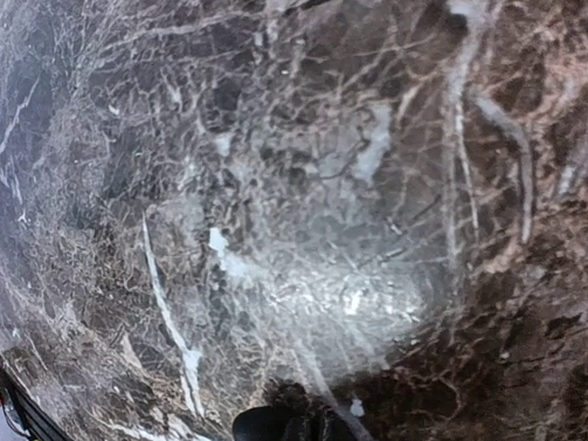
[request] How far away from the viewer does pixel [445, 364] sit, in m?
[reply] roughly 0.074 m
[request] I need to know: is pixel [436, 167] nearer the camera than pixel [102, 253] is?
[reply] yes
[request] Camera distance of pixel [186, 420], in m?
[reply] roughly 0.135 m
[request] Find the depth of pixel [414, 246]. Use m.
[reply] roughly 0.073 m
[request] Is pixel [423, 202] in excess of 0.04 m from the lens?
[reply] yes
[request] What is the Euclidean distance between pixel [445, 364] and pixel [102, 253], in m?
[reply] roughly 0.123 m
[request] What is the depth value of pixel [433, 282], in m?
[reply] roughly 0.072 m
[request] Let me check the distance from pixel [186, 420] to pixel [433, 282]. Use m.
[reply] roughly 0.111 m
